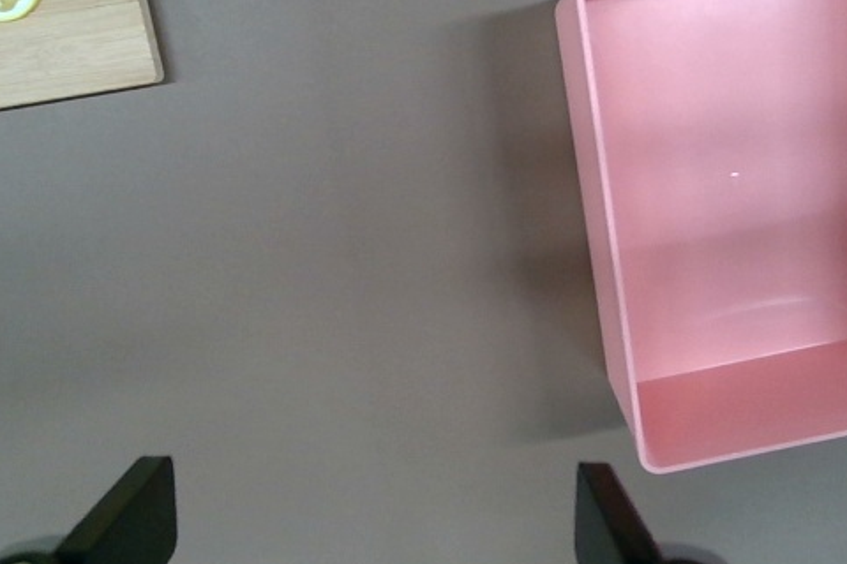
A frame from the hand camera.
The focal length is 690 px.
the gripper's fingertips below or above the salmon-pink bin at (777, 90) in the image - below
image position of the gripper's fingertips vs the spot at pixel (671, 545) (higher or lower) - higher
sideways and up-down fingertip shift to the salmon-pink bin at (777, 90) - 26.4 centimeters to the right, then 11.9 centimeters up
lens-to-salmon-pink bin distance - 48.4 centimeters
